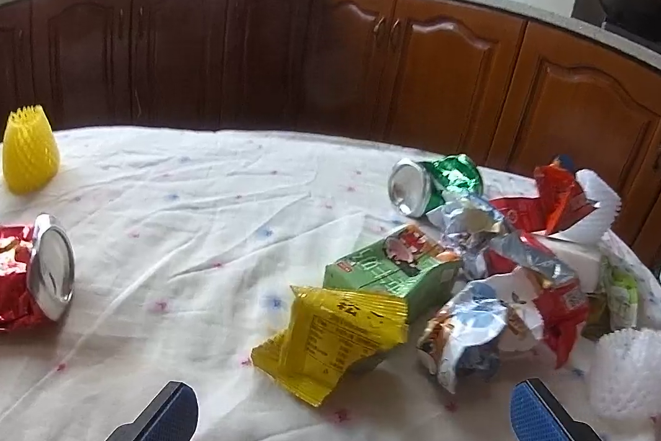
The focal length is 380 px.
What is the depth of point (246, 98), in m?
1.29
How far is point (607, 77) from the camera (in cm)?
60.2
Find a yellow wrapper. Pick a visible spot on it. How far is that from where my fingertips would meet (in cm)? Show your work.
Where the fingertips would meet: at (350, 374), depth ≈ 13.1 cm
Yellow wrapper: at (337, 329), depth ≈ 15.5 cm
Ahead = object depth - fingertip depth = 15.5 - 13.1 = 2.4 cm
Right of the fingertips ≈ -0.6 cm
Down from the fingertips ≈ -1.2 cm
Distance = √(ahead² + right² + down²) = √(2.4² + (-0.6)² + (-1.2)²) = 2.7 cm
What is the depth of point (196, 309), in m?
0.20
